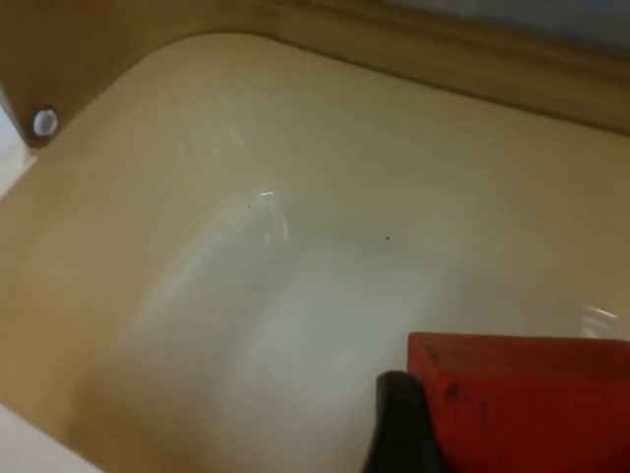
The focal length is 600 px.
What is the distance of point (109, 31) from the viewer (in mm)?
267

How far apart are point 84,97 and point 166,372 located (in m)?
0.161

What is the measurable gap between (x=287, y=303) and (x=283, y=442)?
87 mm

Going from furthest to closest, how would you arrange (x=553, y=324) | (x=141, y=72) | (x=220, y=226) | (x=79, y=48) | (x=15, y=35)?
(x=220, y=226) → (x=553, y=324) → (x=141, y=72) → (x=79, y=48) → (x=15, y=35)

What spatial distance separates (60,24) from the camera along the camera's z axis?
240mm

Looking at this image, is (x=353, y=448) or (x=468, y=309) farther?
(x=468, y=309)

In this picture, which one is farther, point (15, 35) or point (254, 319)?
point (254, 319)

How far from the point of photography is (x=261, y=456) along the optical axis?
0.322 meters

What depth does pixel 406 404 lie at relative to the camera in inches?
3.91

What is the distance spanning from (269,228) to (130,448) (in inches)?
6.43

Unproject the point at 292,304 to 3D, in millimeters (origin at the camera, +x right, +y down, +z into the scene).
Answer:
(-13, 32, 375)

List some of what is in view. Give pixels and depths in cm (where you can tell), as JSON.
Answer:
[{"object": "block", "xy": [528, 404]}, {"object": "small pale hinge pin", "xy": [44, 120], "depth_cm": 25.8}, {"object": "lid", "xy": [442, 53]}, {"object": "box", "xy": [245, 287], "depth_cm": 38.3}]

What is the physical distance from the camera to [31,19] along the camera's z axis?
22.7 centimetres

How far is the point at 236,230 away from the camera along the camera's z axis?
409mm

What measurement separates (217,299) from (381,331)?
0.345 feet

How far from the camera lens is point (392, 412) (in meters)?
0.097

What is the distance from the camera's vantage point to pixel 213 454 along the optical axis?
1.062 ft

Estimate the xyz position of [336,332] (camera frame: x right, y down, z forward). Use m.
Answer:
(0.014, 0.048, 0.362)
